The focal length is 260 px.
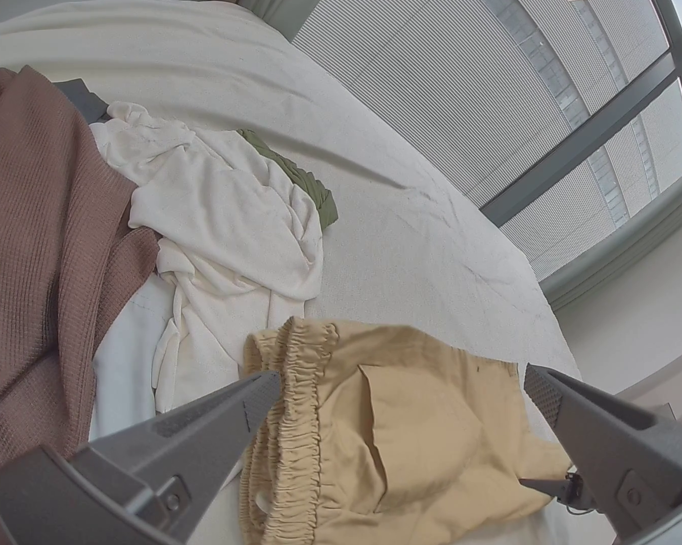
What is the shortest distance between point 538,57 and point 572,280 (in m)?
1.414

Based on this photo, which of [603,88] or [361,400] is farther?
[603,88]

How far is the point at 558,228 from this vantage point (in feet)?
4.045

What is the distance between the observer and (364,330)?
184 millimetres

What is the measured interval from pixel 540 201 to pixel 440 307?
1266 mm

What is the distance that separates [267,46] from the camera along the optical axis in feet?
1.941

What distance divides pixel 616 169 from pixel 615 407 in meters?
1.824

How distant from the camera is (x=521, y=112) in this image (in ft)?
3.011

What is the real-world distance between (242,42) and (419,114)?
2.681ft

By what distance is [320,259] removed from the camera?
0.286m

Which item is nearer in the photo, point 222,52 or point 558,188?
point 222,52

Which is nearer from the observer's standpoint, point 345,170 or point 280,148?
point 280,148

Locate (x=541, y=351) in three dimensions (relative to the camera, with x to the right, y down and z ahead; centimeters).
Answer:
(56.9, 25.2, 61.3)

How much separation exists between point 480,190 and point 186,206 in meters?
1.428

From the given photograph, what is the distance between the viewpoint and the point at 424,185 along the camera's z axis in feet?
2.438

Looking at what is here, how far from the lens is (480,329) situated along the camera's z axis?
45.6 cm

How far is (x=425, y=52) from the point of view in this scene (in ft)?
2.698

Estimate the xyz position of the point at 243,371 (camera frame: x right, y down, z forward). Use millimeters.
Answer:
(-66, 66, 171)

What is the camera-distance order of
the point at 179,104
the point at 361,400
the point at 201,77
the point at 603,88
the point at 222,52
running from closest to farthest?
the point at 361,400 → the point at 179,104 → the point at 201,77 → the point at 222,52 → the point at 603,88

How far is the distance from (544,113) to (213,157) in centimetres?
145.5

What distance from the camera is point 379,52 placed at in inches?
33.69

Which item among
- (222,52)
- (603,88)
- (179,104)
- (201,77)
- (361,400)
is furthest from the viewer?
(603,88)

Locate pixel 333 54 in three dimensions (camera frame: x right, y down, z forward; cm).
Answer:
(-7.2, -90.5, 88.4)
